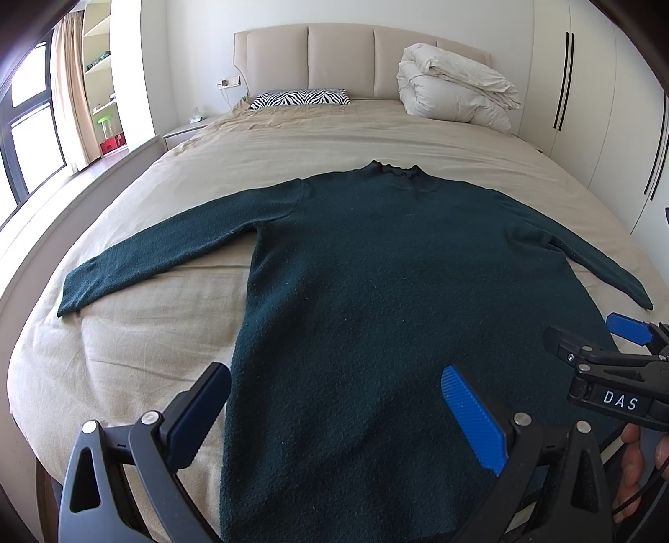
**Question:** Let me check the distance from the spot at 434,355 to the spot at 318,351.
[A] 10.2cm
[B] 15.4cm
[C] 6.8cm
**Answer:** A

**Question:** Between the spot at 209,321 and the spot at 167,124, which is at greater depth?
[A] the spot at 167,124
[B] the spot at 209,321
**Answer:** A

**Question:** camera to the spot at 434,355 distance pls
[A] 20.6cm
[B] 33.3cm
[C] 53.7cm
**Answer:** A

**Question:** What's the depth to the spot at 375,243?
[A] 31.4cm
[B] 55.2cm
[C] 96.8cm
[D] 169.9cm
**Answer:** A

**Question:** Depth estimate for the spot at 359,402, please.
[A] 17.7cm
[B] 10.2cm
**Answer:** A

